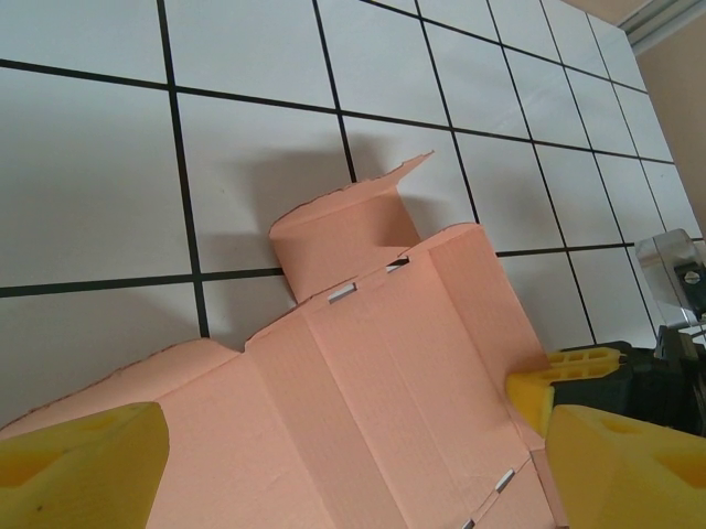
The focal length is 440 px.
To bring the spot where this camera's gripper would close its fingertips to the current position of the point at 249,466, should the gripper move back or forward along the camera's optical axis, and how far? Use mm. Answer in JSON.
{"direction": "forward", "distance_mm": 96}

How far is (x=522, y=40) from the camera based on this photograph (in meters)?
0.426

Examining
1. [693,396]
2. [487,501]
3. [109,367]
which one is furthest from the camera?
[487,501]

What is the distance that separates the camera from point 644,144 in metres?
0.511

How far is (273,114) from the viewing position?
248 mm

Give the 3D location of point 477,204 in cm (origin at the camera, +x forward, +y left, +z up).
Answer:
(31.9, -9.2, 4.6)

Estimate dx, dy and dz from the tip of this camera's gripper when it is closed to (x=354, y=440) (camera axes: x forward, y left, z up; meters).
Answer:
(0.125, 0.000, -0.053)

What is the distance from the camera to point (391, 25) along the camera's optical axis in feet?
1.068

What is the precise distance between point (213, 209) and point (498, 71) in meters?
0.301

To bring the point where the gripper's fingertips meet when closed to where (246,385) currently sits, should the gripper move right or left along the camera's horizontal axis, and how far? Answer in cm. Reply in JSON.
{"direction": "left", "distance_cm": 4.9}

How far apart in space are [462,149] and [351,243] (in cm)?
13.7

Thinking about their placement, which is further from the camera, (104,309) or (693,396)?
(693,396)

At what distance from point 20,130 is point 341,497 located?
8.47 inches

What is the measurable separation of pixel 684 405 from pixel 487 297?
10.8 centimetres

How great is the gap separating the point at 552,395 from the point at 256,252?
0.572 feet

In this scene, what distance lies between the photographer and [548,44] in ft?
1.488

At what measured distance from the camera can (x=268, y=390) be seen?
0.203m

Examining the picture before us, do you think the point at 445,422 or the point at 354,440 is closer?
the point at 354,440

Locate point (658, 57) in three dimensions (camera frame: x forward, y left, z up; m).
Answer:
(0.603, -0.429, 0.292)

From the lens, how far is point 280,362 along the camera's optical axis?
0.210 metres

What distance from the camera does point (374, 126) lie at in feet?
0.943

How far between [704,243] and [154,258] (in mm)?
607

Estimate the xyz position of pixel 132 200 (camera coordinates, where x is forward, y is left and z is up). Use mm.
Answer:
(196, 98, 30)

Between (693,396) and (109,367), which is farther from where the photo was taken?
(693,396)

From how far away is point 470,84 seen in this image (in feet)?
1.173

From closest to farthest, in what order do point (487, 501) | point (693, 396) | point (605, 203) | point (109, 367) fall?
point (109, 367) → point (693, 396) → point (487, 501) → point (605, 203)

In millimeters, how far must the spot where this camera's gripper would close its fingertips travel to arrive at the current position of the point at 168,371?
120
